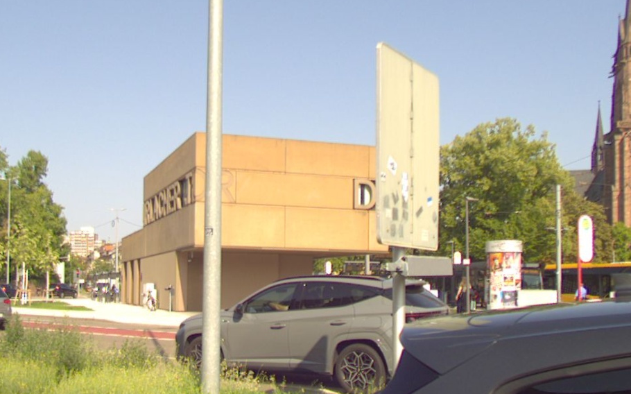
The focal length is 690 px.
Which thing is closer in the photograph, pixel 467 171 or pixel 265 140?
pixel 265 140

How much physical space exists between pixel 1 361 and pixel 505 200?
77.4 meters

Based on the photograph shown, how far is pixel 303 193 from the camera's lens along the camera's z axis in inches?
1207

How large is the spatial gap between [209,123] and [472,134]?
256ft

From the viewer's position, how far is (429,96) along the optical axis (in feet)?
21.6

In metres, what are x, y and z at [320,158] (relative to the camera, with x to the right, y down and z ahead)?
(0.17, -1.63, 31.12)

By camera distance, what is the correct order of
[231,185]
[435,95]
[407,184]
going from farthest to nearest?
[231,185] → [435,95] → [407,184]

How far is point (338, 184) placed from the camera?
103 feet

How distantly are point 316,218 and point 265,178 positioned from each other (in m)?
2.89

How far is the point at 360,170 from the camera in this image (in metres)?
31.9

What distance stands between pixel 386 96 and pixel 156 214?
104 feet

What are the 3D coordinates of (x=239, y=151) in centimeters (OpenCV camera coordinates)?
(-326, -189, 2963)

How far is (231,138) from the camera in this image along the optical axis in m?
29.5

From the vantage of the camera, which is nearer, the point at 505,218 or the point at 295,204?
the point at 295,204

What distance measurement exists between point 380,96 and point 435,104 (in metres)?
1.05

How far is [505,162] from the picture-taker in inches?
3038

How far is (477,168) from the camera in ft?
274

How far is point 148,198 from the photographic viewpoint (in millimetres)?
38416

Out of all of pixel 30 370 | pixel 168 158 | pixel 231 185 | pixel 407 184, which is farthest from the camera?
pixel 168 158

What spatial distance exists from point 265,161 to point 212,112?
74.4ft

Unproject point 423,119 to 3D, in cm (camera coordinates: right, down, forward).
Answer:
(94, -66, 643)

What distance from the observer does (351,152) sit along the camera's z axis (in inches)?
1252

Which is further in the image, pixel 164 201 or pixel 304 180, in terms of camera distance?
pixel 164 201
